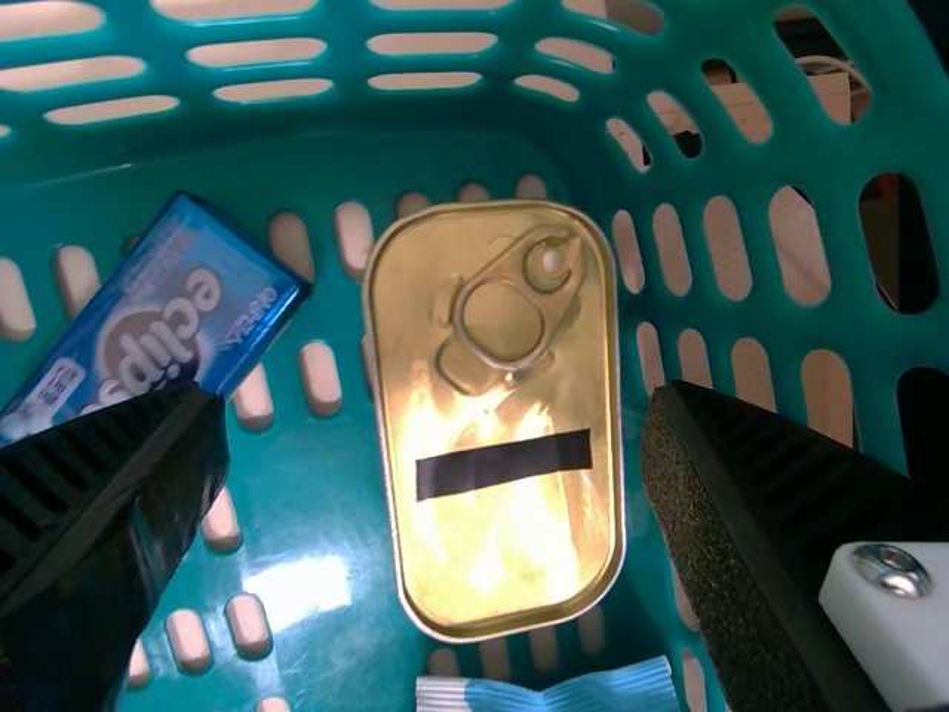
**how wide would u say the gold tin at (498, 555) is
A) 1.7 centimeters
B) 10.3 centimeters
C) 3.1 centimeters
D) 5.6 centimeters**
D

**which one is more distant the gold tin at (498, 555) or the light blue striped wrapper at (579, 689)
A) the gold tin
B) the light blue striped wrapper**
B

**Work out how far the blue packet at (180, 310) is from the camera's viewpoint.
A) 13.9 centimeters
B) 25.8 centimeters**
A

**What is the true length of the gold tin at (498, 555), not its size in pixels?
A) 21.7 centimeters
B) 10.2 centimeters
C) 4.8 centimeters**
B

